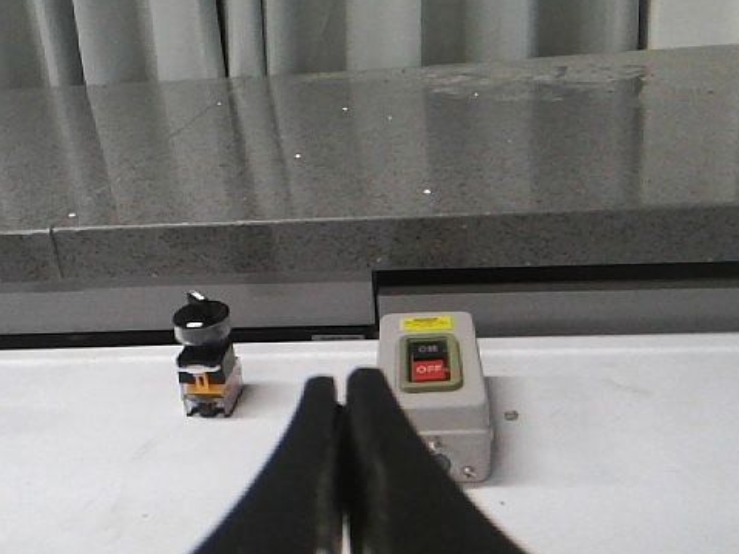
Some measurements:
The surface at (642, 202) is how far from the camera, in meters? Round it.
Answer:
0.50
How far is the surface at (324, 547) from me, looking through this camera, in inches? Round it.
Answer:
3
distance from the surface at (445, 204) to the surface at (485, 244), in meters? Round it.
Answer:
0.04
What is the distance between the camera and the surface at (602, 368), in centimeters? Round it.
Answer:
50
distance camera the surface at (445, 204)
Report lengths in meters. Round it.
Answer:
0.52
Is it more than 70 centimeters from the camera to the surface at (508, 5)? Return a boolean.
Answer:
True
